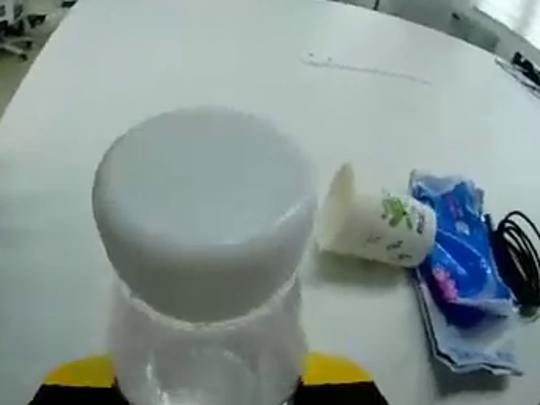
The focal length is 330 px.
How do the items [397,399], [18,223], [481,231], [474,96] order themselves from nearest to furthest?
[397,399], [18,223], [481,231], [474,96]

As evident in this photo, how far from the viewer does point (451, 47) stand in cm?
100.7

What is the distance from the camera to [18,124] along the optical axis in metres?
0.301

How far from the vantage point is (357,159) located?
364mm

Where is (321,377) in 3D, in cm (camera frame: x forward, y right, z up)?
(8.7, 1.7, -5.0)

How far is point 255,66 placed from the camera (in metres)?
0.481

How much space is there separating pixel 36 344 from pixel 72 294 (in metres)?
0.046

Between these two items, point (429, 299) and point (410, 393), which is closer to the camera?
point (410, 393)

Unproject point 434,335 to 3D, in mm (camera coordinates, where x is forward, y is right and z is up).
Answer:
(220, 131, -98)

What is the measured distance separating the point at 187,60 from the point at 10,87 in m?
2.084

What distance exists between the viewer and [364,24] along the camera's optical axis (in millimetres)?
860

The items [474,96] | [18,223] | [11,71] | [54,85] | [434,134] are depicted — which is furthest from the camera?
[11,71]

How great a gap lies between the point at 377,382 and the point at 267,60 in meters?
0.473

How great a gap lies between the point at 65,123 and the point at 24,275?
0.198 metres

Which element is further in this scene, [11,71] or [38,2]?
[38,2]

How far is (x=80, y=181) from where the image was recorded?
0.264m

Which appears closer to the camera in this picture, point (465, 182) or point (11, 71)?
point (465, 182)

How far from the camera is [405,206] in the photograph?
0.236 metres

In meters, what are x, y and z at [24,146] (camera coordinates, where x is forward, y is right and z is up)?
(0.280, -0.257, 0.063)

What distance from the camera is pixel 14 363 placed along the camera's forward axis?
0.491 feet

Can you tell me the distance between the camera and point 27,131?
0.970 feet

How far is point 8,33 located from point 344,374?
10.770 feet

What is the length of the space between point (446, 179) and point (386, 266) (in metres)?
0.124
